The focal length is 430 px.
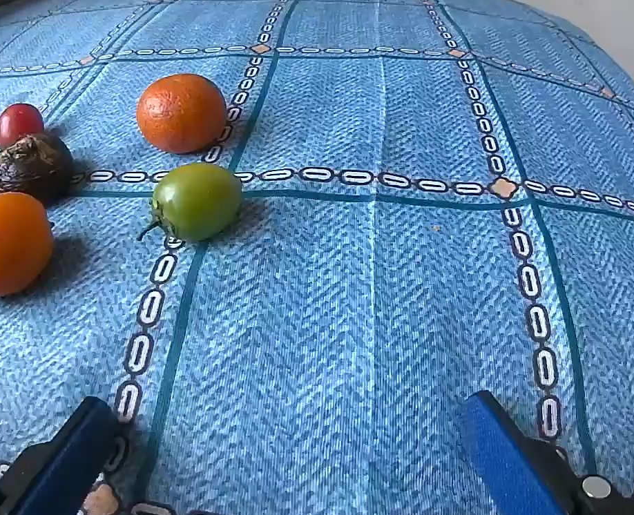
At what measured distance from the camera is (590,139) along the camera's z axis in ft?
0.668

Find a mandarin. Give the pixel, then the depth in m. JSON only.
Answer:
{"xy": [181, 112], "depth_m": 0.164}

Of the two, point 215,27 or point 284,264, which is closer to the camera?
point 284,264

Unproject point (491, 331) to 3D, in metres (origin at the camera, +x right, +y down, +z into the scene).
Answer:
(0.056, 0.023, 0.127)

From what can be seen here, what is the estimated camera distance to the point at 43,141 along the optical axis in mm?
155

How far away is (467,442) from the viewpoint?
0.103 m

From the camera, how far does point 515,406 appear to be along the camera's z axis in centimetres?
11.0

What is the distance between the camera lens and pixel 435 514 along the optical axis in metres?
0.092

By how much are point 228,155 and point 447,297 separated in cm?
11.0

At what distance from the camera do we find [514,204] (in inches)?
6.37

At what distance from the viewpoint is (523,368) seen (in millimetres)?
118

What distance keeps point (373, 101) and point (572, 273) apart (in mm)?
129

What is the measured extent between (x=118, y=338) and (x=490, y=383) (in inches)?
4.53

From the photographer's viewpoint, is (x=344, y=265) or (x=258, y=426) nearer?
(x=258, y=426)

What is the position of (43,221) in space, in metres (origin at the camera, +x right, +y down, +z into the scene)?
(-0.097, -0.014, 0.129)

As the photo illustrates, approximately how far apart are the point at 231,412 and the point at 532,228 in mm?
129

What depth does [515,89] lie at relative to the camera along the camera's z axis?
8.99 inches

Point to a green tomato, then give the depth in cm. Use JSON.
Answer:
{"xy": [198, 201], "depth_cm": 13.4}

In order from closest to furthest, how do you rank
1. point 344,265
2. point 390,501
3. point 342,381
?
1. point 390,501
2. point 342,381
3. point 344,265
